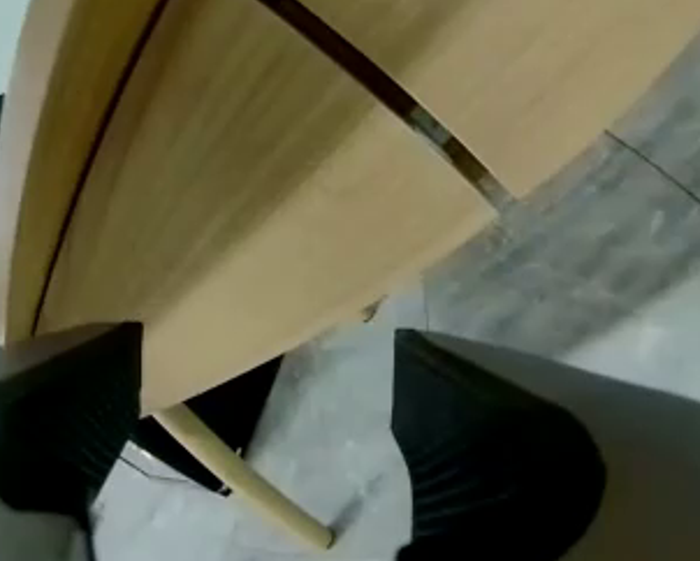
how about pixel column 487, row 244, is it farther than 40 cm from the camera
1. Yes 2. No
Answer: 1. Yes
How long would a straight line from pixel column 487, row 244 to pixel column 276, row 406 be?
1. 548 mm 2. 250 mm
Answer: 1. 548 mm
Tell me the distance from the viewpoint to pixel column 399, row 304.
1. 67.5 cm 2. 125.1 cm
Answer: 1. 67.5 cm
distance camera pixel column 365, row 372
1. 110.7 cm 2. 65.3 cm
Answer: 2. 65.3 cm
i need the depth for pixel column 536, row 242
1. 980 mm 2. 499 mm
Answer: 2. 499 mm
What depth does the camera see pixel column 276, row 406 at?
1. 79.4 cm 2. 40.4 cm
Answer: 1. 79.4 cm
